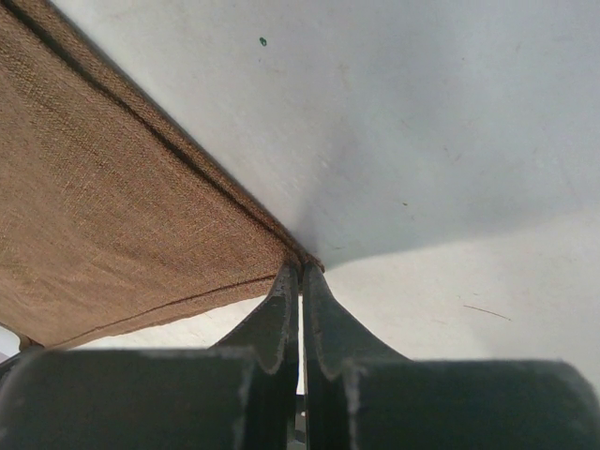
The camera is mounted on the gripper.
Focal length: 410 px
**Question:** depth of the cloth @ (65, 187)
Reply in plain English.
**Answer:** In camera coordinates, the cloth @ (65, 187) has a depth of 16.6 cm.

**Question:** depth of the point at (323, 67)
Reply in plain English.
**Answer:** In camera coordinates, the point at (323, 67) has a depth of 8.9 cm.

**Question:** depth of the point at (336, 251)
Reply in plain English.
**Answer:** In camera coordinates, the point at (336, 251) has a depth of 13.9 cm.

